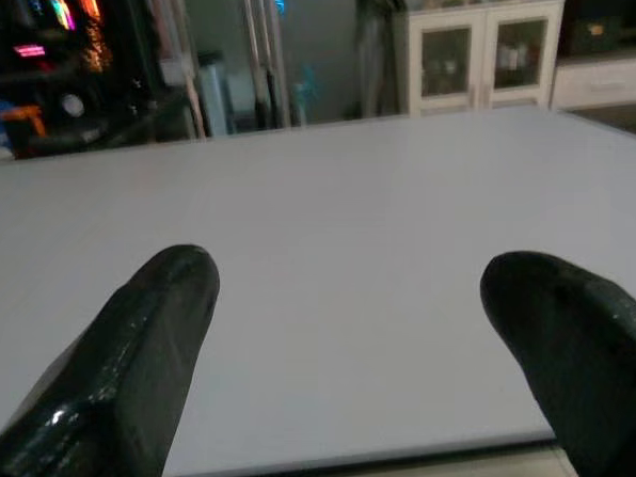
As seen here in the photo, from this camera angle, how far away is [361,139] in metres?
0.810

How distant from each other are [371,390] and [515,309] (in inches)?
5.95

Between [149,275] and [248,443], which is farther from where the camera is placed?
[248,443]

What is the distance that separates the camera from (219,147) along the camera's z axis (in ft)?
2.760

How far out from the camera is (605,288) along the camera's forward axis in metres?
0.074

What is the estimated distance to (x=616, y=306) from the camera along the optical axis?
7.0 centimetres

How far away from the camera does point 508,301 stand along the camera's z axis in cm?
9.5

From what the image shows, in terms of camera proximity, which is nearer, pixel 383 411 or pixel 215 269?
pixel 215 269

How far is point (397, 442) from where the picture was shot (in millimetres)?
202

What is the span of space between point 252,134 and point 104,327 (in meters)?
0.842

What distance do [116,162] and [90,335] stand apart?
0.843 m

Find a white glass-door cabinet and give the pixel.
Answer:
(479, 52)

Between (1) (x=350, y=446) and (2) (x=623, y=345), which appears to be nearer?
(2) (x=623, y=345)

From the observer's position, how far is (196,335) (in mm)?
91

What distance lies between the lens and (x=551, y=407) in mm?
83

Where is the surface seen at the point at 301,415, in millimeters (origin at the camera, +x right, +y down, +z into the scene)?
(-8, 90, 220)

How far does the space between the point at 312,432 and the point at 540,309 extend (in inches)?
6.21

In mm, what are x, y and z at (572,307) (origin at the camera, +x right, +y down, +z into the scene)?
(44, 12, 75)
